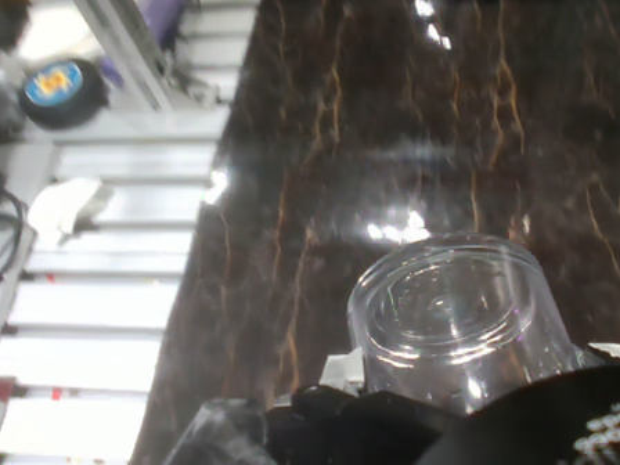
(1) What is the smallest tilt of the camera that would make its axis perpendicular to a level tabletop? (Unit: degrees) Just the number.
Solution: 35
